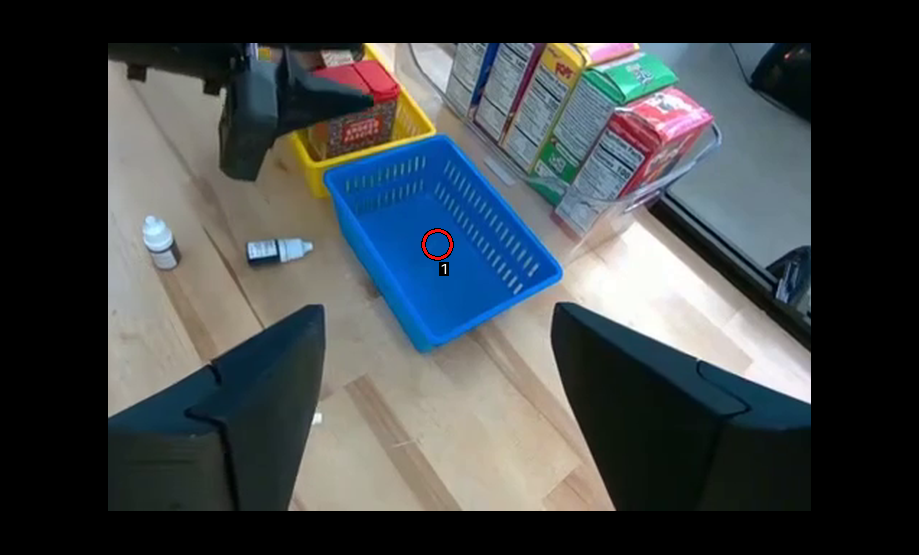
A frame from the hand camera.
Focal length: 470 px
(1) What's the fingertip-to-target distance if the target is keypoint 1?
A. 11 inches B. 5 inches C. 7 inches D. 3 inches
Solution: A
